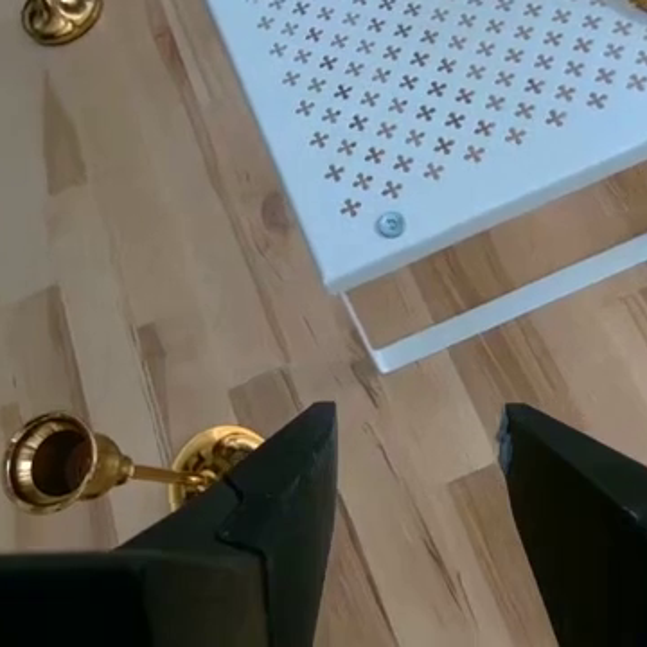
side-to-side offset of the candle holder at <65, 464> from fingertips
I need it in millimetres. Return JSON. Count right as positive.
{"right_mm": -117}

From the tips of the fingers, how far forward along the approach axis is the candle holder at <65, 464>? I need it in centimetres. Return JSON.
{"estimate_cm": 7.5}

